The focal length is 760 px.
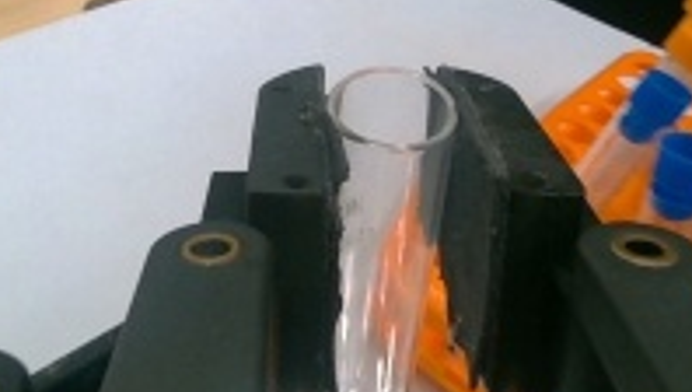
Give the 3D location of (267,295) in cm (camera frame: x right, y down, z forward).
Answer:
(-0.7, 0.9, 6.7)

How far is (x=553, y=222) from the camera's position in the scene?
79 millimetres

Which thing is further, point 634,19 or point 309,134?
point 634,19

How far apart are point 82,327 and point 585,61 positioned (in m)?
0.36

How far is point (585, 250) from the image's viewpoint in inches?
2.93

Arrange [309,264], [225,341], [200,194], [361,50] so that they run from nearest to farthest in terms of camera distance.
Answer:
[225,341] → [309,264] → [200,194] → [361,50]

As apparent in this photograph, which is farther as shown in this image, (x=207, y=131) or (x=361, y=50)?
(x=361, y=50)

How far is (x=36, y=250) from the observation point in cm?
29.5

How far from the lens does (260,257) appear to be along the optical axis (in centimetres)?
7.1

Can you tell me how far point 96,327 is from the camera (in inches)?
10.82

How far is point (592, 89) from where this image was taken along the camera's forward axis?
0.37 meters

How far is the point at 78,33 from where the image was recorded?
0.41m

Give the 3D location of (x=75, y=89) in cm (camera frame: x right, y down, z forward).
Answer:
(-13.8, -5.4, 37.6)

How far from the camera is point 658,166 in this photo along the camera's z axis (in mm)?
199

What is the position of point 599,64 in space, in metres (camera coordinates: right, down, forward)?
(0.162, -0.085, 0.489)

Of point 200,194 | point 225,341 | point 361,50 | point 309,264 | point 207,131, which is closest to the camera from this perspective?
point 225,341

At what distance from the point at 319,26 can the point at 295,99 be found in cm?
38.5

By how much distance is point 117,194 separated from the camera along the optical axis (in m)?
0.33

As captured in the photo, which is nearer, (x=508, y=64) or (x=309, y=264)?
(x=309, y=264)

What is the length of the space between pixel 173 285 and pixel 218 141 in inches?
12.01

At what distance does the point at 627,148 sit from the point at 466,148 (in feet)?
0.54

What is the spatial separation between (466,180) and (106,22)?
386mm

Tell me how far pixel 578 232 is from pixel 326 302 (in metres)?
0.03
